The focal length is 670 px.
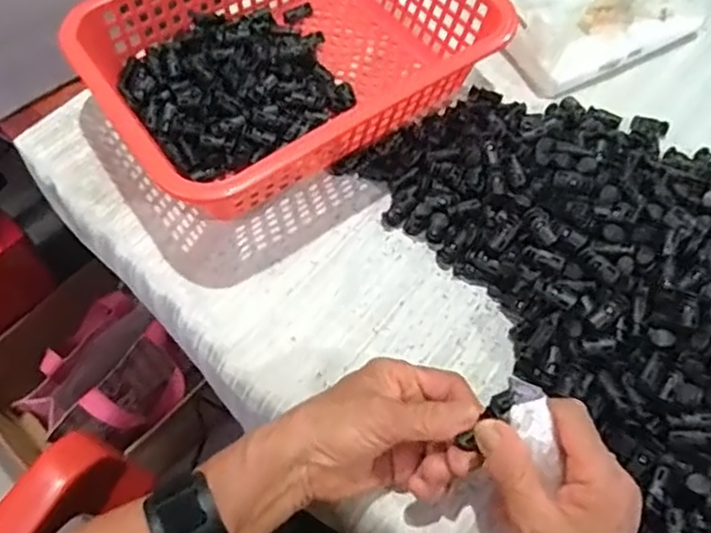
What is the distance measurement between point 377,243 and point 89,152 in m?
0.235

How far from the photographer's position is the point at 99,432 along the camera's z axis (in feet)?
2.737

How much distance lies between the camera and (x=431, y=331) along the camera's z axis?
0.461 metres

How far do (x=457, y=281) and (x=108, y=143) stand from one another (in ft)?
0.945

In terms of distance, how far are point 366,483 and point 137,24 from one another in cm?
37.9

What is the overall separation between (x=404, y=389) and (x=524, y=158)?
197 mm

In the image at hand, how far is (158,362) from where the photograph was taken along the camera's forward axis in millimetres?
815

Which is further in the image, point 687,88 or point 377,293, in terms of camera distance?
point 687,88

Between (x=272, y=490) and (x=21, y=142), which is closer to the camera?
(x=272, y=490)

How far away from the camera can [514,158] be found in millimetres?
490

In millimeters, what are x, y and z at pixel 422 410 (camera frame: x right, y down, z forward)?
(36, 78, 379)

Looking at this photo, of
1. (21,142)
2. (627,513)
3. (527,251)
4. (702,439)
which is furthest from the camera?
(21,142)

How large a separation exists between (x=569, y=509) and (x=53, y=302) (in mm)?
663

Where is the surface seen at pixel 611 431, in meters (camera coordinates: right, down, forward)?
(0.148, 0.095, 0.413)

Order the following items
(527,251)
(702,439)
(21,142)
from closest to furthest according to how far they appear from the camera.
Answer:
(702,439) → (527,251) → (21,142)

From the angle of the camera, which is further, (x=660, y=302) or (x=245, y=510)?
(x=660, y=302)

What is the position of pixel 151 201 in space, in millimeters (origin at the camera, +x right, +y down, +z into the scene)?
(-153, -48, 491)

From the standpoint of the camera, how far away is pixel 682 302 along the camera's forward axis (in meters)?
0.435

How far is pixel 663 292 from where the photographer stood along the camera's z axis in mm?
438

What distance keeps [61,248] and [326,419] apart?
808mm

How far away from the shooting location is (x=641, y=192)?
1.553 feet

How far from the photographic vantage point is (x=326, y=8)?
1.943 feet

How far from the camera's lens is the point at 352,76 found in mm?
552
